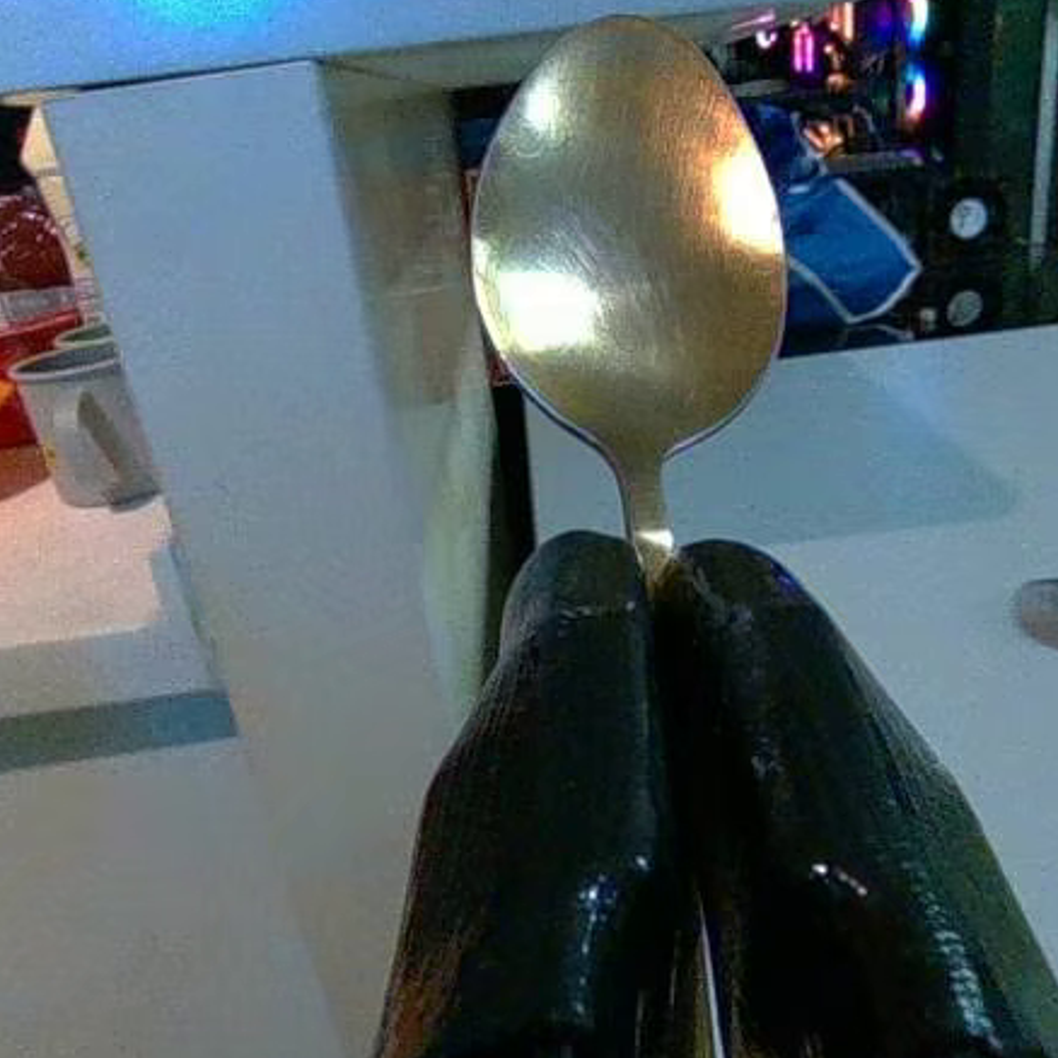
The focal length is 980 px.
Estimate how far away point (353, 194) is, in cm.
33.0
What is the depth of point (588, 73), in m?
0.121
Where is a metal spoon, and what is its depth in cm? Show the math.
Pixel: (629, 240)
Endpoints: (510, 376), (773, 192)
Apparent size = sqrt((773 - 510)^2 + (376 - 192)^2) = 321 px
Physical size ≈ 4.0 cm
Depth = focal length * physical size / apparent size = 980 * 4.0 / 321 = 12.2 cm
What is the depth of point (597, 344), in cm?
11.9
